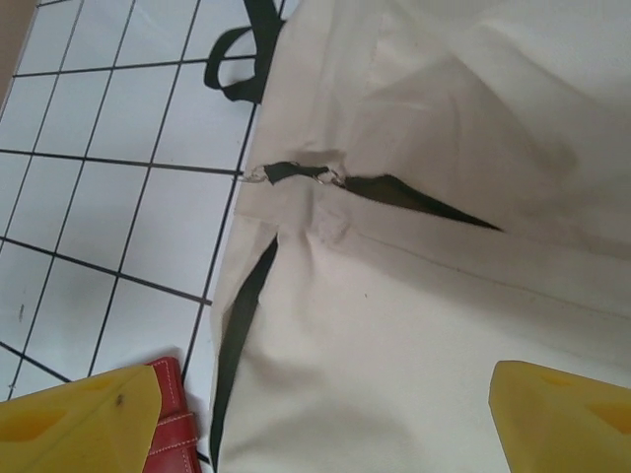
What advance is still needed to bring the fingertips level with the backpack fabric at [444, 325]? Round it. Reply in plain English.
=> In the pointing direction, the distance still to close between the jaws and the backpack fabric at [444, 325] is 8 cm.
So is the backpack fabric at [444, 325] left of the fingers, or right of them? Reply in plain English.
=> In the photo, the backpack fabric at [444, 325] is found to the right of the gripper.
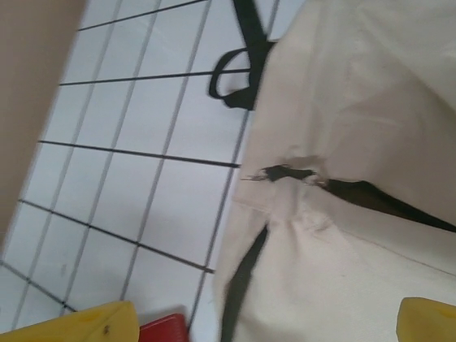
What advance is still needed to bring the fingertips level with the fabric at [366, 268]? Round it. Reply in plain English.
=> In the pointing direction, the distance still to close between the jaws and the fabric at [366, 268] is 8 cm.
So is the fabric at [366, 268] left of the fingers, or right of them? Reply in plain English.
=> In the photo, the fabric at [366, 268] is found to the right of the gripper.
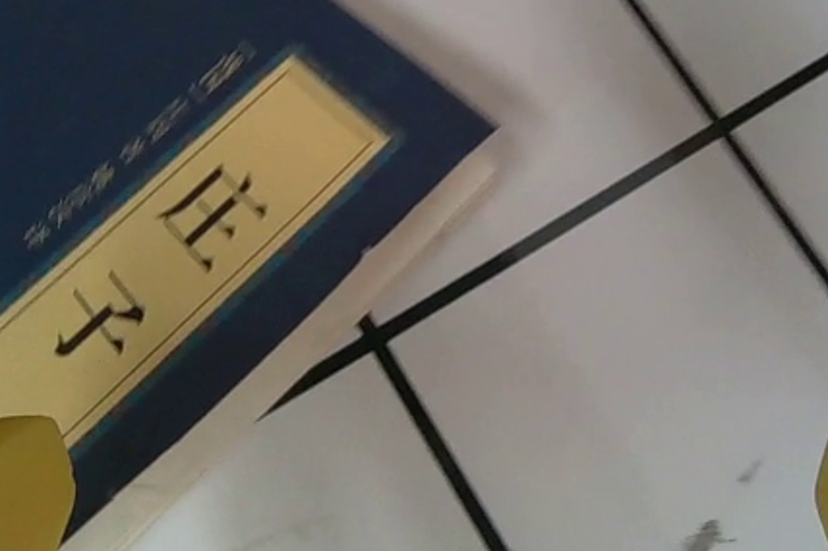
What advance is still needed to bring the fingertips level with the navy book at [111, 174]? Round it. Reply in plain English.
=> In the pointing direction, the distance still to close between the jaws and the navy book at [111, 174] is 7 cm.
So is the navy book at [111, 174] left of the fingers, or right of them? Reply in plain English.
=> In the photo, the navy book at [111, 174] is found to the left of the gripper.
